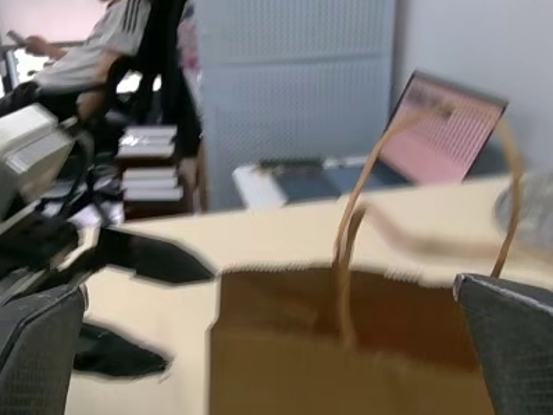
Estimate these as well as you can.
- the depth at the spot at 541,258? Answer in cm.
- 58.2 cm
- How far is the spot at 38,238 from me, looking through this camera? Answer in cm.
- 26.2 cm
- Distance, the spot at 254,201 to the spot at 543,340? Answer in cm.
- 93.0 cm
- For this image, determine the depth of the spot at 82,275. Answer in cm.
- 28.4 cm
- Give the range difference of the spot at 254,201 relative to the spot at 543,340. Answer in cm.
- 92.7 cm
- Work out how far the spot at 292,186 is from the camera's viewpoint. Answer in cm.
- 106.7 cm
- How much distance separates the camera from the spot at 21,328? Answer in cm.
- 7.2 cm
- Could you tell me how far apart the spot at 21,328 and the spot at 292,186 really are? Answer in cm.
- 99.8 cm
